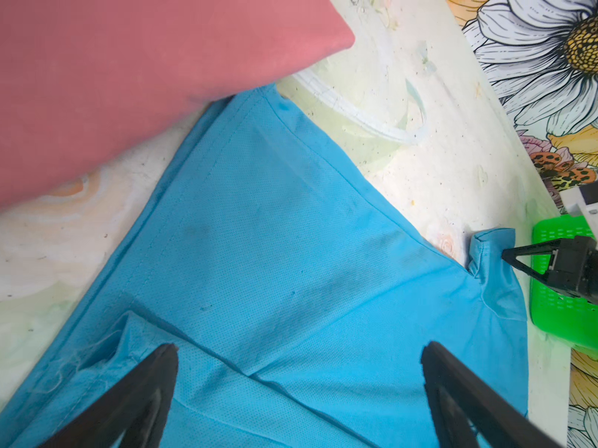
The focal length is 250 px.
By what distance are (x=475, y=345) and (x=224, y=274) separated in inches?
14.13

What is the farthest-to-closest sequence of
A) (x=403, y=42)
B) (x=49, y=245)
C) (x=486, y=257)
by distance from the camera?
(x=486, y=257) > (x=403, y=42) > (x=49, y=245)

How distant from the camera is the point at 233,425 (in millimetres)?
167

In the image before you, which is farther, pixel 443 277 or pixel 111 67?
pixel 443 277

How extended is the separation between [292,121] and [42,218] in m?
0.17

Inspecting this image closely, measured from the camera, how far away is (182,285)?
16.1 cm

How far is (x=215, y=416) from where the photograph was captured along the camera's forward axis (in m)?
0.16

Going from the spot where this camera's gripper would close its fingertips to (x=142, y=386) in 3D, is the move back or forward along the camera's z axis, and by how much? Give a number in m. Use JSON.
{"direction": "back", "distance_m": 0.018}

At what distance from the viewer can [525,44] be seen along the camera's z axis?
399 millimetres

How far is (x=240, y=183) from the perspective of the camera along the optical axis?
0.18 metres

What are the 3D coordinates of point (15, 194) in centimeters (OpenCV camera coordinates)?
(-12.0, -1.2, 10.7)

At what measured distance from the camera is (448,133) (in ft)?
1.15

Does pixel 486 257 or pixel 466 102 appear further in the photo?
pixel 466 102

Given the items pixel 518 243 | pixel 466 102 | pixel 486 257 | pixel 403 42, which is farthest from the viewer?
pixel 518 243

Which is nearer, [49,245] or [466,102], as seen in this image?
[49,245]

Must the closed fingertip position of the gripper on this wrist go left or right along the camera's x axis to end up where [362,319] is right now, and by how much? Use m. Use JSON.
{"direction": "right", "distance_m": 0.060}

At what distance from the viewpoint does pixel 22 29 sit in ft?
0.31

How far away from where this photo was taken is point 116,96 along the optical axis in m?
0.11

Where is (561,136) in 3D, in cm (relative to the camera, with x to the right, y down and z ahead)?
(52.7, -16.4, 49.4)

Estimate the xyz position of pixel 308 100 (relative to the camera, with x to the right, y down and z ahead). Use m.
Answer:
(0.009, -0.104, 0.222)

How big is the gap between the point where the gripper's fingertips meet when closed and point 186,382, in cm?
10.1

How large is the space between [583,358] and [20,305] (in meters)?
1.02

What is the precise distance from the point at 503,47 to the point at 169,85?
552 millimetres

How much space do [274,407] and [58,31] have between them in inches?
8.83

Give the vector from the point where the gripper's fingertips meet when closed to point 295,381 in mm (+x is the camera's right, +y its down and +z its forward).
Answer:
(-2, 64, 100)

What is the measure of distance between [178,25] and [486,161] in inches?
18.47

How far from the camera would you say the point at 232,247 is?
0.18m
